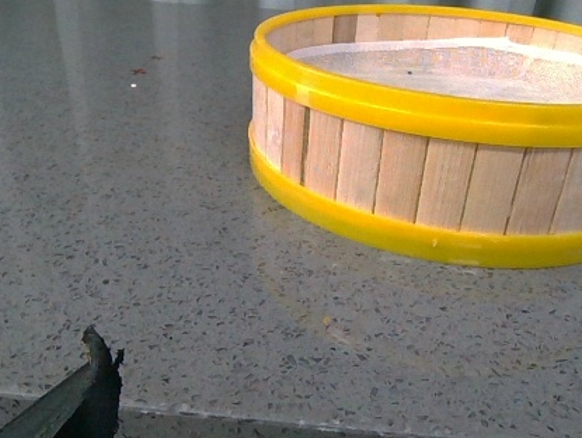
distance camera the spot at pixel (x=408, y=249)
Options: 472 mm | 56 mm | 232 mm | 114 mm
232 mm
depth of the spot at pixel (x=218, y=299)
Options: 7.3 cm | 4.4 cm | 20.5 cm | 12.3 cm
20.5 cm
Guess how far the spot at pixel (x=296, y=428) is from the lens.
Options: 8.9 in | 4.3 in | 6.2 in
6.2 in
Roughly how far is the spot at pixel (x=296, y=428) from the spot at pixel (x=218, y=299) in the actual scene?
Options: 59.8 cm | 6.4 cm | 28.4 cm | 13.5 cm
6.4 cm
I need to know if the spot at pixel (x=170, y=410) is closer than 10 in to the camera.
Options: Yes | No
Yes
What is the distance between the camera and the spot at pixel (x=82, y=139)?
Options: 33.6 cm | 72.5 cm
33.6 cm
